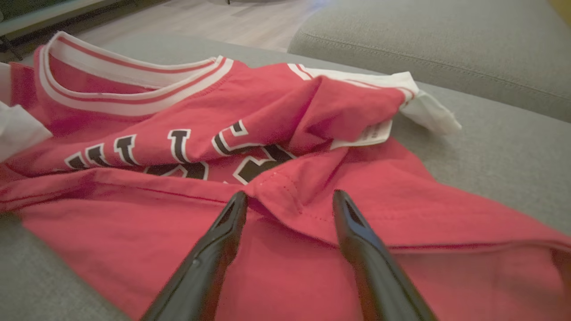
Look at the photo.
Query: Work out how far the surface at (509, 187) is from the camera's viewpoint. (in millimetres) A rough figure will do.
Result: The picture puts the surface at (509, 187) at a depth of 140 mm.
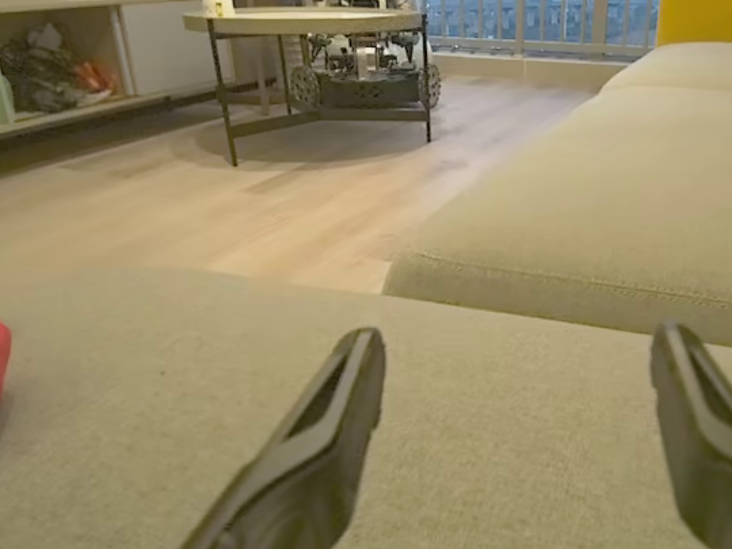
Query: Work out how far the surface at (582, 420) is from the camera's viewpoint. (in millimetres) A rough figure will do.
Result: The picture puts the surface at (582, 420) at a depth of 343 mm.
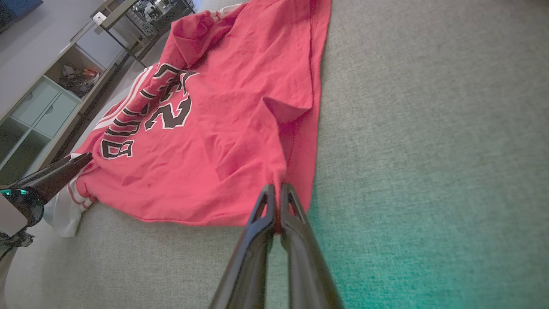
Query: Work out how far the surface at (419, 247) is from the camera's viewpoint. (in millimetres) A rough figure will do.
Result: The picture puts the surface at (419, 247) at a depth of 88 mm.
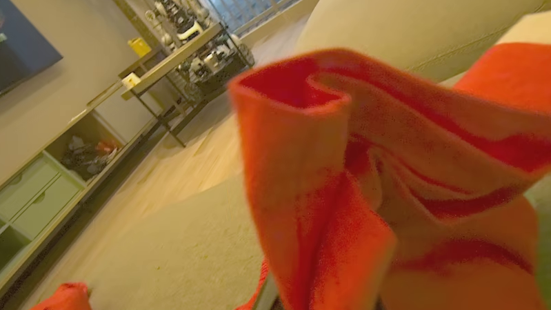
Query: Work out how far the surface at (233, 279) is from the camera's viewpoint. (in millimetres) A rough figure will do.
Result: The picture puts the surface at (233, 279) at a depth of 285 mm.
